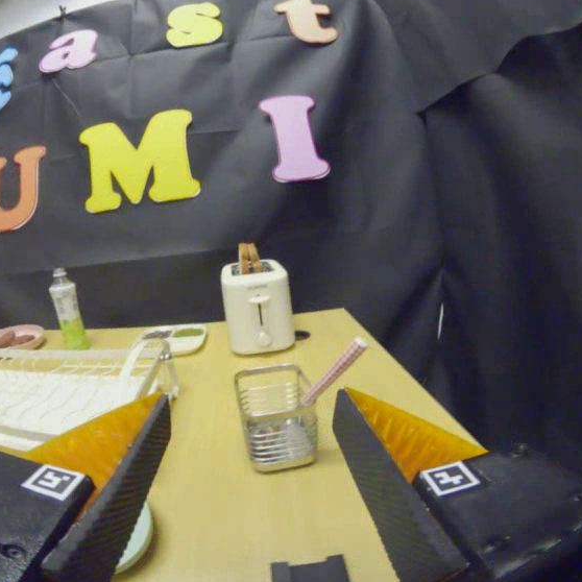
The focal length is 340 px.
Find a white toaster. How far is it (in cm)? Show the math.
Position in the image: (257, 306)
Opposite edges: (223, 309), (291, 301)
Apparent size = sqrt((291 - 223)^2 + (309 - 301)^2) = 68 px
Actual size ≈ 12.4 cm
Depth = focal length * actual size / apparent size = 340 * 12.4 / 68 = 62.0 cm
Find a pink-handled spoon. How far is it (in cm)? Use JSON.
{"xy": [336, 370], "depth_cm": 25.8}
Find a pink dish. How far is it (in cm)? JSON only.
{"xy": [15, 337], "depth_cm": 73.3}
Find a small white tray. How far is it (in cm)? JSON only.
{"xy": [176, 338], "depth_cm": 70.2}
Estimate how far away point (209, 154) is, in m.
0.84
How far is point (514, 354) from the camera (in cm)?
54.2
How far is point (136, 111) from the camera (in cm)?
80.9
